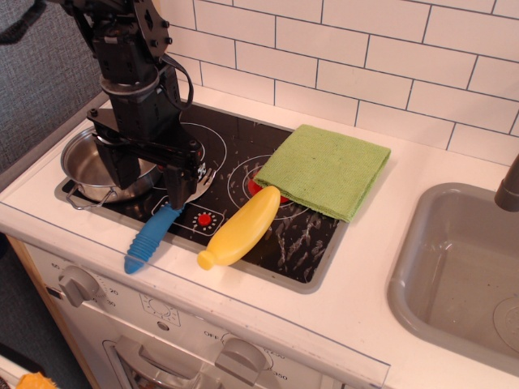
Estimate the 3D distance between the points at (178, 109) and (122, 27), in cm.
7.9
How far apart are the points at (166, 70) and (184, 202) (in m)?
0.10
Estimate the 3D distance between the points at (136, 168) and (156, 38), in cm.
13.6
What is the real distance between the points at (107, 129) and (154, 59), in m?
0.09
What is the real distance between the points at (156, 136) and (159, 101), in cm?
2.6
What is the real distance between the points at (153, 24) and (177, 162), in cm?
9.7
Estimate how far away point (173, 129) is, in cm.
36.7
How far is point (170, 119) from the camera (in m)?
0.37
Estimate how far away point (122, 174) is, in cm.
40.9
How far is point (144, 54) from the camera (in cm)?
32.4
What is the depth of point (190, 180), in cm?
37.4
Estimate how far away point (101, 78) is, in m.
0.34
